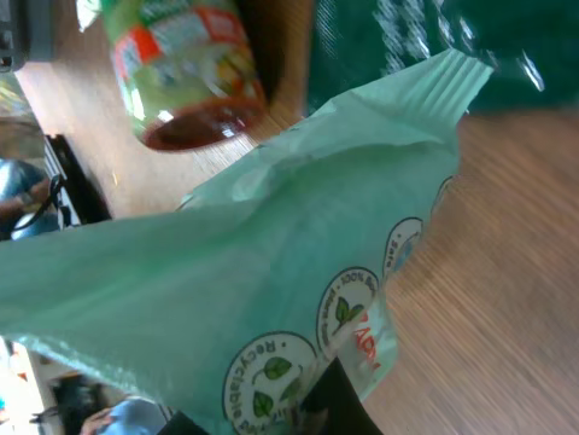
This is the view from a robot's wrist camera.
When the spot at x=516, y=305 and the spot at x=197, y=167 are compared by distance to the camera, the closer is the spot at x=516, y=305.
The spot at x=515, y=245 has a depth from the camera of 13 centimeters.
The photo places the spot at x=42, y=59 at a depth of 49 centimeters.
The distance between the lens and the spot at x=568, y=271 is 12 centimeters.
